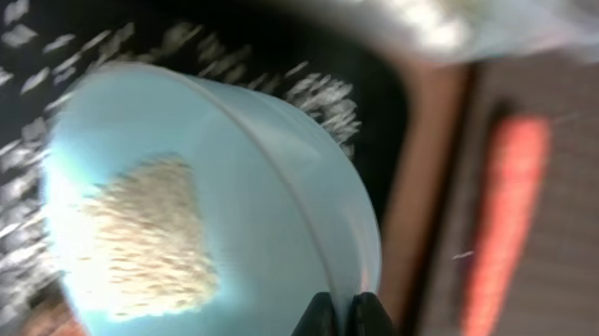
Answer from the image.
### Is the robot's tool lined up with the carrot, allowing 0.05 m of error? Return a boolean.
false

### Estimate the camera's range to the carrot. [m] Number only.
0.227

